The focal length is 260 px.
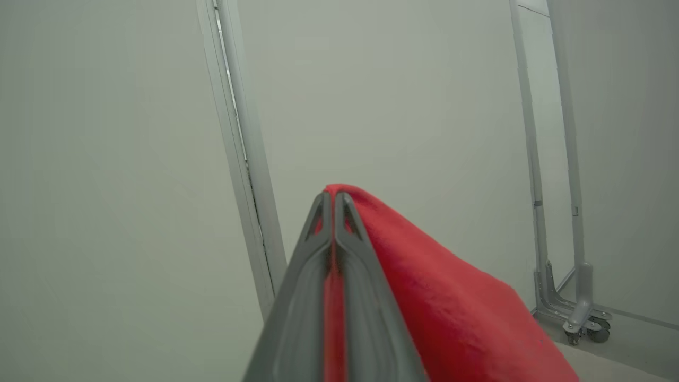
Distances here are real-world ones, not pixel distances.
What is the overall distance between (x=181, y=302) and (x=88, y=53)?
1.336ft

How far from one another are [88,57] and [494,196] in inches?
39.50

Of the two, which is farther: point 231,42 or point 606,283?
point 606,283

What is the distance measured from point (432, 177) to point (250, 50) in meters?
0.515

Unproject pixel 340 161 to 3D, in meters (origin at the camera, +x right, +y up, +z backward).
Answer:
(0.000, 0.050, -0.561)

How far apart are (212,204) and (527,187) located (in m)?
1.002

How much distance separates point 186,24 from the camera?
43.1 centimetres

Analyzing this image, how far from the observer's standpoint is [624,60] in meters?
0.683

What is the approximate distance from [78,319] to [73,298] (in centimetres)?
3.0

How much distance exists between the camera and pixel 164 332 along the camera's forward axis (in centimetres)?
40.3

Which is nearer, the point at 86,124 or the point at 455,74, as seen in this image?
the point at 86,124

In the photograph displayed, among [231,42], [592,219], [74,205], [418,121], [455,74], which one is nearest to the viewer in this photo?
[74,205]

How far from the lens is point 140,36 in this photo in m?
0.398

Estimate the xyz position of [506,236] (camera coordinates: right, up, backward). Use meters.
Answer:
(0.549, -0.172, -0.852)

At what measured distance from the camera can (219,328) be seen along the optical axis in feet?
1.457

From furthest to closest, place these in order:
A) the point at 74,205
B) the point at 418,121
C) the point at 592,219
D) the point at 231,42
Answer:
the point at 592,219
the point at 418,121
the point at 231,42
the point at 74,205

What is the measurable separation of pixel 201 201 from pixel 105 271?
16.3cm

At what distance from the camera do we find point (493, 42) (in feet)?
2.668

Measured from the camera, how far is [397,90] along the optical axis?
2.075ft

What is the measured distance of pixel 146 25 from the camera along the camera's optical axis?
402 millimetres

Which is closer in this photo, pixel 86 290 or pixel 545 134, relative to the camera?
pixel 86 290

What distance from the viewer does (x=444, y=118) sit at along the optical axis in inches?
27.97

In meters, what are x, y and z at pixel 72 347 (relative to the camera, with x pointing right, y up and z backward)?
(-0.382, -0.232, -0.344)
